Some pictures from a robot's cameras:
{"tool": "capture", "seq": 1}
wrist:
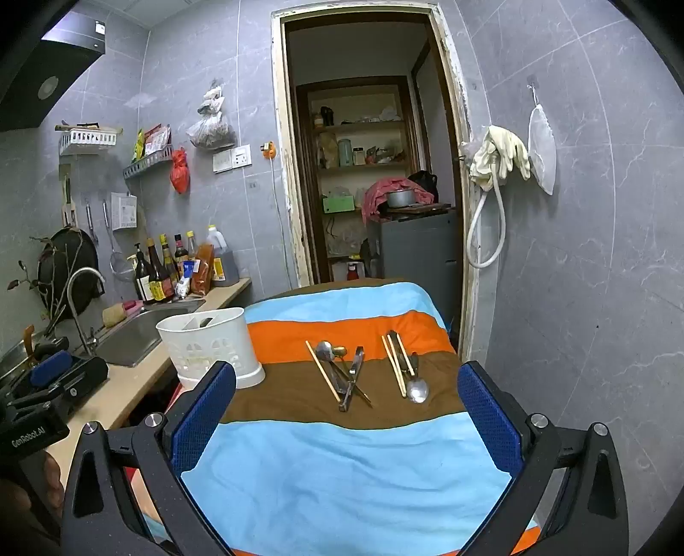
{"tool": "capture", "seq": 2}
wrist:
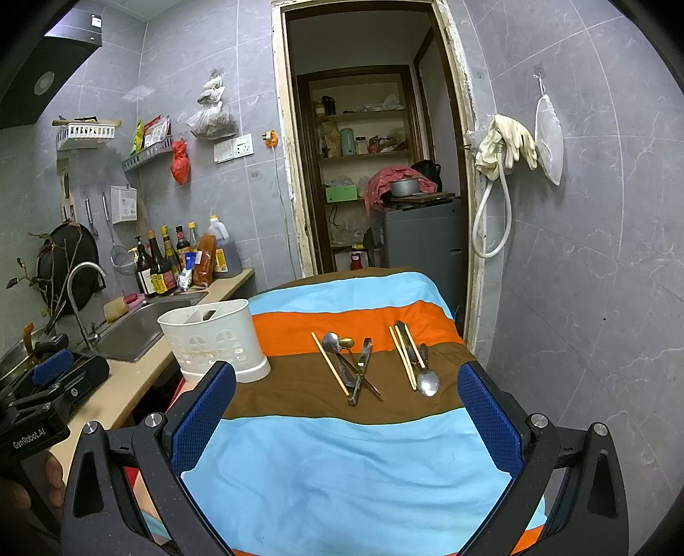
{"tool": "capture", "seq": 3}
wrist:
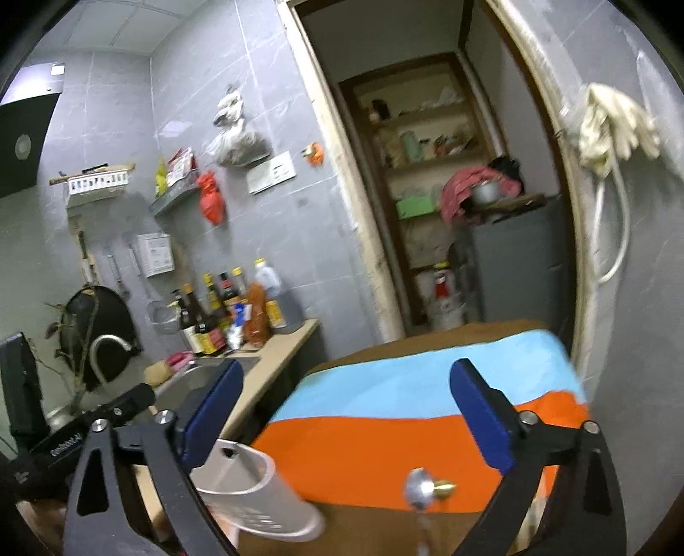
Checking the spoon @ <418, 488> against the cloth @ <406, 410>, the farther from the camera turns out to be the cloth.
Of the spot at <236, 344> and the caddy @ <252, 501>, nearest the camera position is the caddy @ <252, 501>.
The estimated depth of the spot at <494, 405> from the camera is 7.3 centimetres.
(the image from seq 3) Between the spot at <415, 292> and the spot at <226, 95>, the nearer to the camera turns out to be the spot at <226, 95>.
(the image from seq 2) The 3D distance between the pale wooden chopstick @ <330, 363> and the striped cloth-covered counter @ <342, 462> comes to 19.1 centimetres.
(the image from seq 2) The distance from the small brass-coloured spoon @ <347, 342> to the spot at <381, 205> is 136.9 centimetres.
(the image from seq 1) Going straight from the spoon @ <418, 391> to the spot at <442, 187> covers 167.8 centimetres.
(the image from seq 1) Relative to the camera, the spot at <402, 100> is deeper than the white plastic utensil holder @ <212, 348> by 139.3 centimetres.
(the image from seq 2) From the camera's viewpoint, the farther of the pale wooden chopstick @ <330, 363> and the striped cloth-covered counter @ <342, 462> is the pale wooden chopstick.
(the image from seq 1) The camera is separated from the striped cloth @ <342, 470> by 24.2 centimetres.
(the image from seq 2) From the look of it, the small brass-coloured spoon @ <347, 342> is 48.0 centimetres from the camera.
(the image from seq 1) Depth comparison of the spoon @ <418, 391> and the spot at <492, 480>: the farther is the spoon @ <418, 391>.
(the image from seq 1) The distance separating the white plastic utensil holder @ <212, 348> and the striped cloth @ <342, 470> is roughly 27.7 centimetres.
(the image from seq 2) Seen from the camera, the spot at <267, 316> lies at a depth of 59.2 centimetres.
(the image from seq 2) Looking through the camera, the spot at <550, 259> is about 64.3 centimetres away.
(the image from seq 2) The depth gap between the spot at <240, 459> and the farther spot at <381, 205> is 141.2 centimetres.
